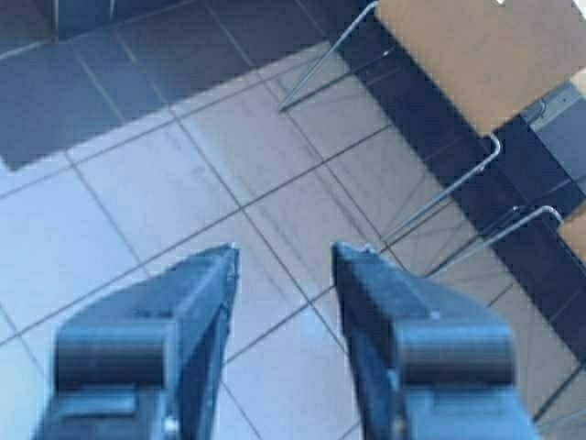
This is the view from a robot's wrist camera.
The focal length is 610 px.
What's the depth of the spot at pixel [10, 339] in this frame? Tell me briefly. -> I'd estimate 1.20 m.
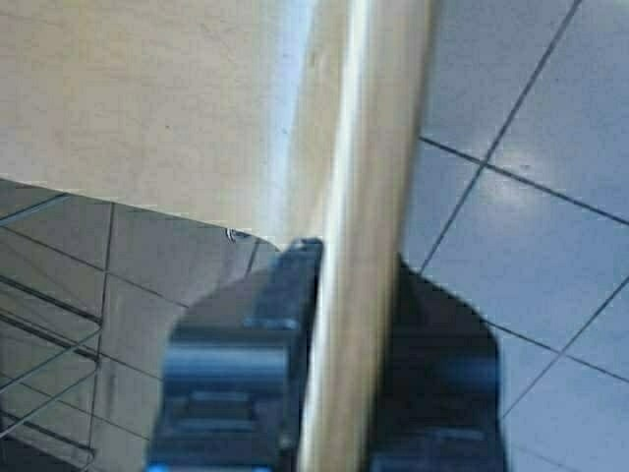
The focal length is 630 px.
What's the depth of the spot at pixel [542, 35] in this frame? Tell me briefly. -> I'd estimate 0.83 m.
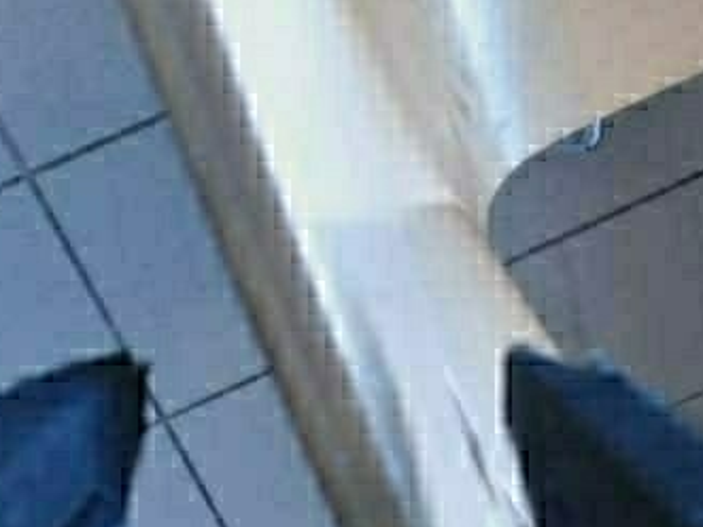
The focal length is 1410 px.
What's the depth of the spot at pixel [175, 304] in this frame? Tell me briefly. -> I'd estimate 1.18 m.
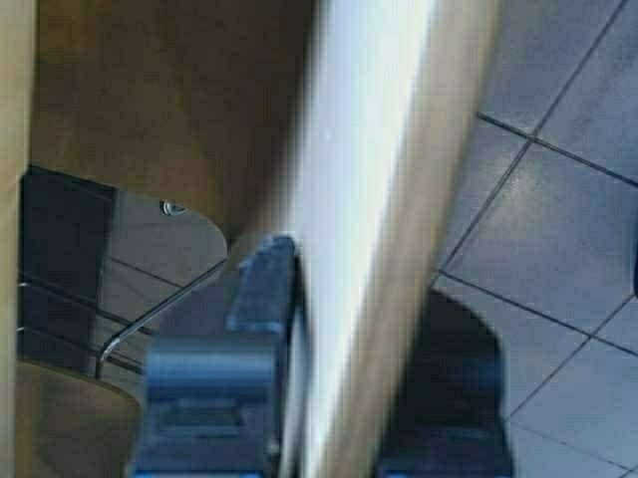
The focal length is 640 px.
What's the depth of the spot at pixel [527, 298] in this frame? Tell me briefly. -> I'd estimate 1.10 m.
